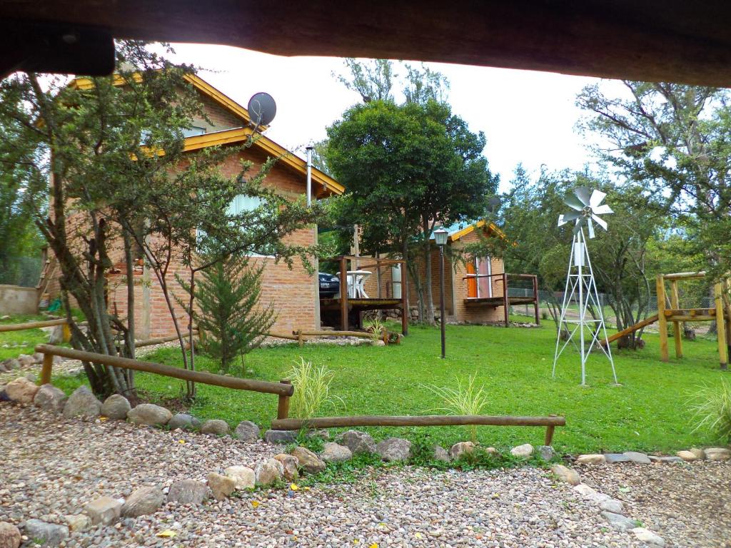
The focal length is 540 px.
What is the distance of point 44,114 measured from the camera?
4.82 metres

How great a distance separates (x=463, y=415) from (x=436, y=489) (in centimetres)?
96

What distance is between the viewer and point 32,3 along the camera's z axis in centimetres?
171

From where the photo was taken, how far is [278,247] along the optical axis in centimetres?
643

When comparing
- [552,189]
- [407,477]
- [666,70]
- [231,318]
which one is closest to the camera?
[666,70]

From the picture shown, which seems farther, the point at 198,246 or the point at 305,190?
the point at 305,190

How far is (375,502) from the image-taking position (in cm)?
420

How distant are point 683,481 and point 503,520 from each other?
7.50ft

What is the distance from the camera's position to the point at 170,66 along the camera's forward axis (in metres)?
5.69

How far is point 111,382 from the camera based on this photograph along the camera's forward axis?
236 inches

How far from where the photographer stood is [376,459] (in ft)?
16.4

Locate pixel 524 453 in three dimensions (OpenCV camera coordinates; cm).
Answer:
(157, 178, 536)

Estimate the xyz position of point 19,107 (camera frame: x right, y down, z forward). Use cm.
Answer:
(-300, -144, 470)

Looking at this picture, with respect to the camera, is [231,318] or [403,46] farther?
[231,318]

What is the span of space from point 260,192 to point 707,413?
21.5 ft

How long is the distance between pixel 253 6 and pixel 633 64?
54.6 inches

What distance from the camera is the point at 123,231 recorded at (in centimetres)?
595

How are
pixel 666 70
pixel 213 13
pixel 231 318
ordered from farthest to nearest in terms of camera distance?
pixel 231 318, pixel 666 70, pixel 213 13

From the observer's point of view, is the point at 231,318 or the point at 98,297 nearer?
the point at 98,297

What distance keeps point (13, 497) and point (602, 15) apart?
170 inches

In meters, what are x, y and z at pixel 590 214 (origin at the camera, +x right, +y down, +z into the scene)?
(4.20, -1.11, 10.11)

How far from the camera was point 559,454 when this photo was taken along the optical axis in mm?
5508

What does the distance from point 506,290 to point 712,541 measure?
19234 mm
